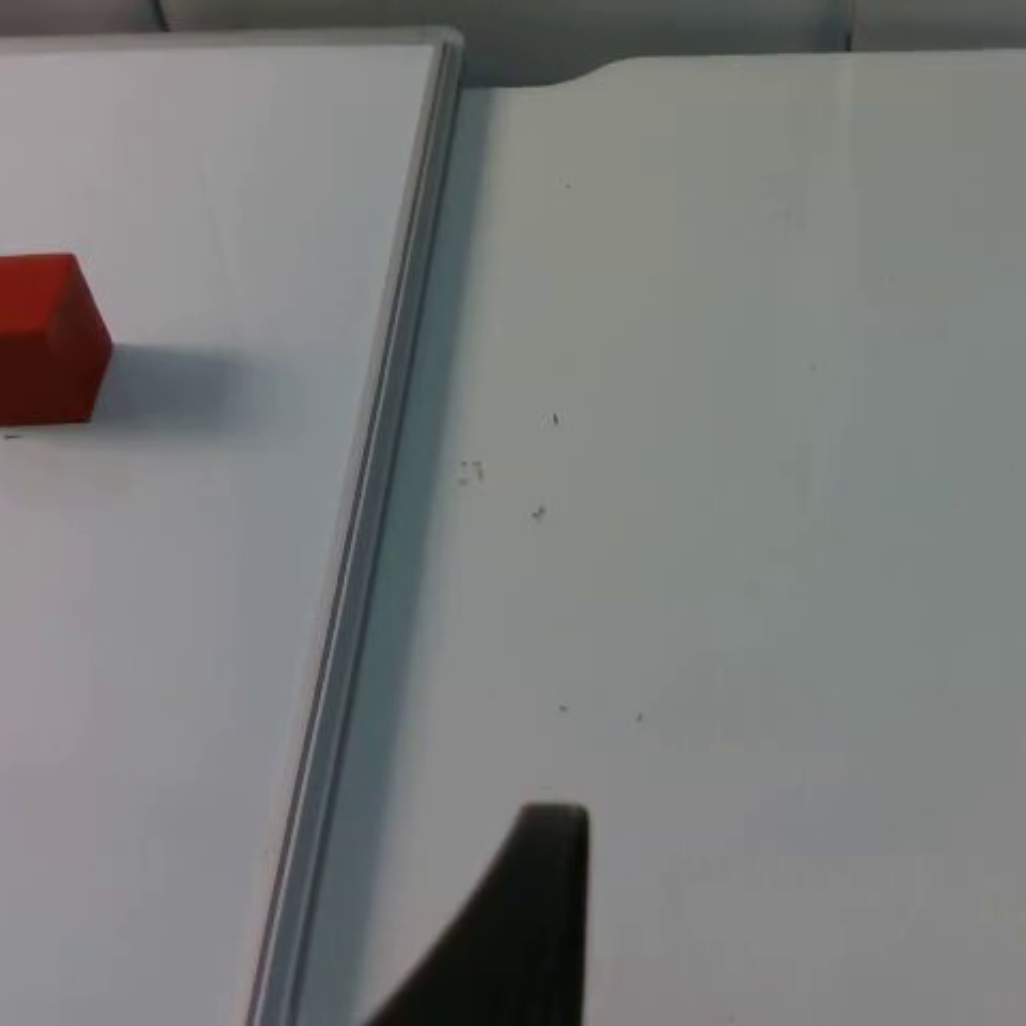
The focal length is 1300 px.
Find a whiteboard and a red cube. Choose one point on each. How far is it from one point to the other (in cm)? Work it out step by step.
Whiteboard: at (154, 554), depth ≈ 49.9 cm
Red cube: at (35, 343), depth ≈ 50.9 cm
Offset in the image plane ≈ 9.6 cm
Depth offset = 50.9 - 49.9 = 1.0 cm
Total distance = sqrt(offset in the image plane^2 + depth offset^2) = sqrt(9.6^2 + 1.0^2) = 9.7 cm
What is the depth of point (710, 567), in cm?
49.0
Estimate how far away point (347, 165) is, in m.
0.659
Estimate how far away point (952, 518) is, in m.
0.500
